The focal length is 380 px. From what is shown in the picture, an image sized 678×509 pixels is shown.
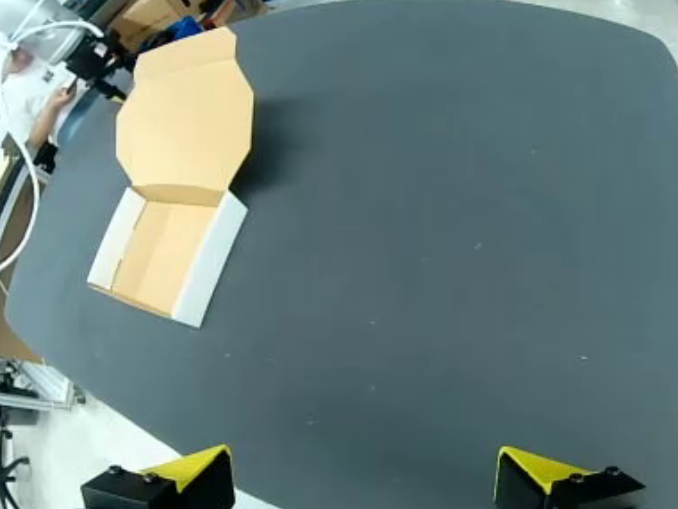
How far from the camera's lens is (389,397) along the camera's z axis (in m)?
0.29

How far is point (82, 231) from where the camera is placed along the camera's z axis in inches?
21.43

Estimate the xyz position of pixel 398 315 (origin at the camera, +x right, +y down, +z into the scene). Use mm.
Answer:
(51, 51, 312)

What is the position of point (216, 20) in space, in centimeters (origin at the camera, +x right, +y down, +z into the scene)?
(-69.5, -134.9, 175.4)

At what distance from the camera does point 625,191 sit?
11.20 inches

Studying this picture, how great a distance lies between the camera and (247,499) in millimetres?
898

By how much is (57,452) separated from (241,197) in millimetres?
1999

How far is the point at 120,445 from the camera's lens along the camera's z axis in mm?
1236

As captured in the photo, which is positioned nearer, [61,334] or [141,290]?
[141,290]

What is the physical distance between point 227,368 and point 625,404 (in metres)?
0.36

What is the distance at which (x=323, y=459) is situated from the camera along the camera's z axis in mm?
283

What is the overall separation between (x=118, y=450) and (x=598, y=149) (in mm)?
1775

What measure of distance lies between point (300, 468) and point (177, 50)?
0.47 meters

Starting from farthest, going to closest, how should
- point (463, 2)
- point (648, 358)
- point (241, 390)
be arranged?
point (463, 2) → point (241, 390) → point (648, 358)

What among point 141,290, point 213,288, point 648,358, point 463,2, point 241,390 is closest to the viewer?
point 648,358

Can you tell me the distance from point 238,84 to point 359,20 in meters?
0.29

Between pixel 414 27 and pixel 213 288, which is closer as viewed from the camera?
pixel 213 288

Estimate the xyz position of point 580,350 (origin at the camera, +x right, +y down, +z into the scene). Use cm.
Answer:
(19.5, 7.1, 25.0)

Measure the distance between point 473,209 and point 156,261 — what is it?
14.70 inches

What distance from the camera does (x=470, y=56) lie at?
1.347 feet

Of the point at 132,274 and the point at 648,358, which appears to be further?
the point at 132,274

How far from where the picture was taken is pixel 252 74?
53.4 centimetres

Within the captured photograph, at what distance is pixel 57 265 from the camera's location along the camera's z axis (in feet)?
1.79
